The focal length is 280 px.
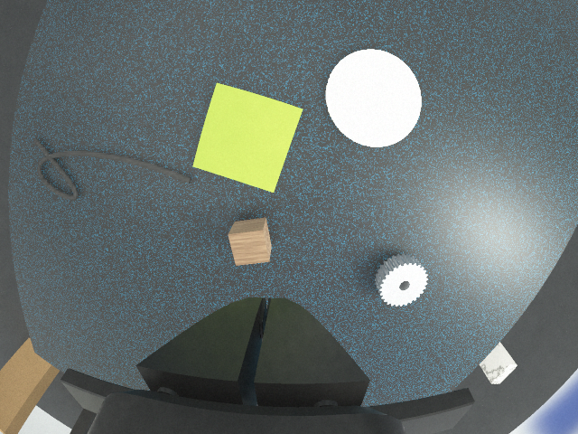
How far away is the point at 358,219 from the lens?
0.877ft

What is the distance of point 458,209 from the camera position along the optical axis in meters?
0.263

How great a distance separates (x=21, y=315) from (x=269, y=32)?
2.619 meters

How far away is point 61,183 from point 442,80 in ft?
1.440

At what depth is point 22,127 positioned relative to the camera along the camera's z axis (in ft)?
0.747

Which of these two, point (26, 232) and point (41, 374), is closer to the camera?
point (26, 232)

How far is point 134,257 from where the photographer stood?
0.286 metres

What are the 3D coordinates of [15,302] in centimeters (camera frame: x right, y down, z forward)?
(-214.4, 67.0, 132.7)

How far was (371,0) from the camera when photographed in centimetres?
19.3

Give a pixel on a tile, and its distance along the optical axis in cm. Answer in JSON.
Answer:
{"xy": [247, 136], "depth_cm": 23.7}

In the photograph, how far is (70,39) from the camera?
0.196 metres

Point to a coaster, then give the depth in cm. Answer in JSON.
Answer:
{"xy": [373, 98], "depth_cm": 22.3}

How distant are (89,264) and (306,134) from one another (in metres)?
0.313

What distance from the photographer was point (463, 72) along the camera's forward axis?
213 millimetres

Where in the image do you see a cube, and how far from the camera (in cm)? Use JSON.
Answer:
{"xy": [250, 241], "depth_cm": 24.2}

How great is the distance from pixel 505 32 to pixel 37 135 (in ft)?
1.860

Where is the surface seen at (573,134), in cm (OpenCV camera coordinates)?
(39.1, -11.4, 22.2)

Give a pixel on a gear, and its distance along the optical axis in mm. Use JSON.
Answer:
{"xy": [398, 274], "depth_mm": 265}

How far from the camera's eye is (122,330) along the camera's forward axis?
33.0 cm

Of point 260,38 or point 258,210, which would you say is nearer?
point 260,38

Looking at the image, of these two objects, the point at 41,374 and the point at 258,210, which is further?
the point at 41,374
